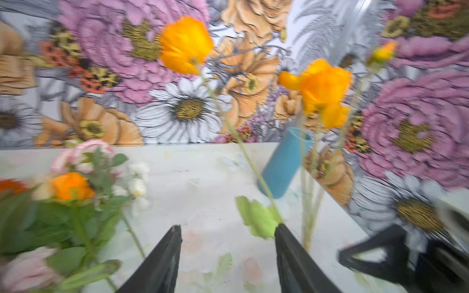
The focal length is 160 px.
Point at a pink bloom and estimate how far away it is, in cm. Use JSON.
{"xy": [93, 19], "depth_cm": 36.9}
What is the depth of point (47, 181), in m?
0.33
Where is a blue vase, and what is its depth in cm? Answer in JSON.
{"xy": [279, 172], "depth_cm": 50.0}
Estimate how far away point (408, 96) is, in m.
0.53
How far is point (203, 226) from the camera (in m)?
0.41
